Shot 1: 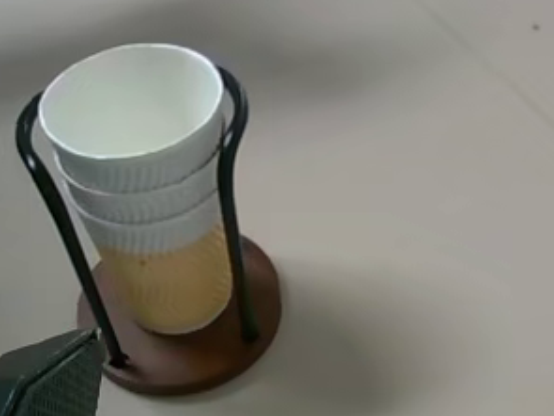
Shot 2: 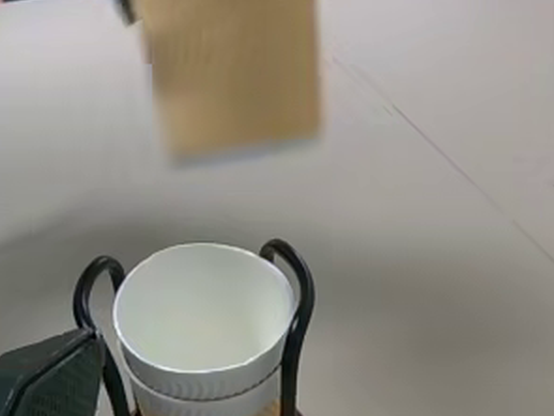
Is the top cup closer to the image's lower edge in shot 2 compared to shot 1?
yes
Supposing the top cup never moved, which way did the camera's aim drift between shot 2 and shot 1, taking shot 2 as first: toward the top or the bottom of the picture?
the bottom
